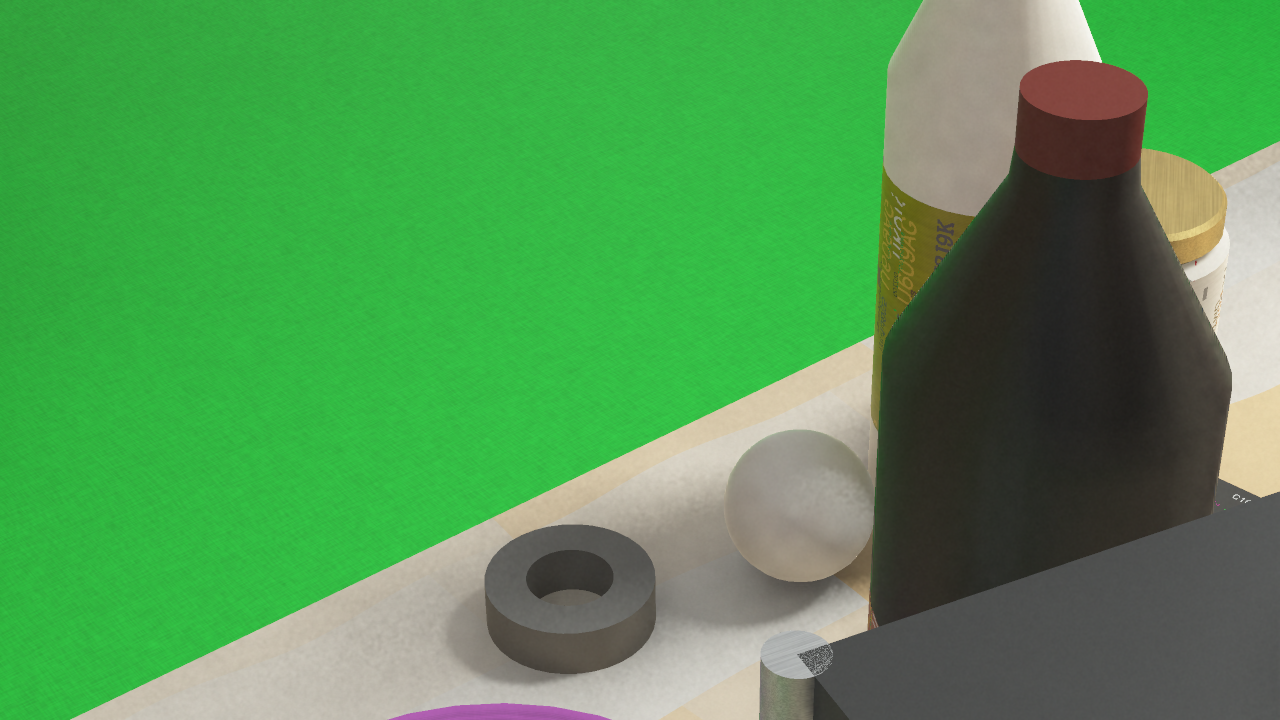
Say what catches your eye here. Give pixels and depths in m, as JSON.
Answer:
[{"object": "ball", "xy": [799, 505], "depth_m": 0.871}]

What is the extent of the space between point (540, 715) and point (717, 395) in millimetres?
1655

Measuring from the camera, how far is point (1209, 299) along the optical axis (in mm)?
921

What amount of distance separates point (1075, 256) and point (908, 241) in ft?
0.931

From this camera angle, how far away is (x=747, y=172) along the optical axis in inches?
111.71

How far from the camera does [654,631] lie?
885 millimetres

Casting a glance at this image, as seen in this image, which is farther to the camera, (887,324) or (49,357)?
(49,357)

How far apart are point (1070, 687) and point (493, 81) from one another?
2574 millimetres

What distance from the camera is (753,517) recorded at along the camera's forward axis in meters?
0.878

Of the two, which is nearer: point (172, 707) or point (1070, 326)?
point (1070, 326)

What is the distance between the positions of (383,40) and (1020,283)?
261.9 centimetres

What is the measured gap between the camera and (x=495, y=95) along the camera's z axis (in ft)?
9.853

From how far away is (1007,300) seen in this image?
1.901ft

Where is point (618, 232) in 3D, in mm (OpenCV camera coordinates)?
(-24, -144, 2730)

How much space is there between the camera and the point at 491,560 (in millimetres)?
890

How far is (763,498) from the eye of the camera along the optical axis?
875 millimetres

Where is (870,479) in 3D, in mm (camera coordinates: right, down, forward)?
(85, 44, 893)

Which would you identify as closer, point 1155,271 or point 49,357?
point 1155,271
